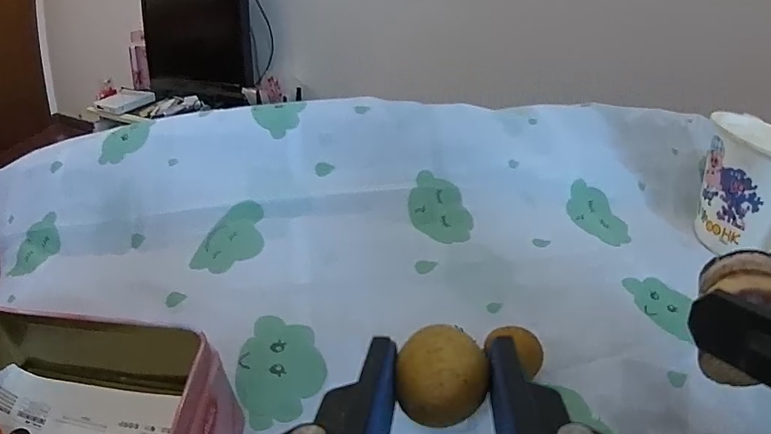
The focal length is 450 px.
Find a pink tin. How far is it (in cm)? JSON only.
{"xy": [211, 382], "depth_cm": 14.1}
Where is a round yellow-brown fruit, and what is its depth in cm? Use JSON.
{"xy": [442, 386], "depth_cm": 10.4}
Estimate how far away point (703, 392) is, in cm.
19.0
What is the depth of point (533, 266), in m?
0.28
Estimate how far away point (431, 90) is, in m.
1.38
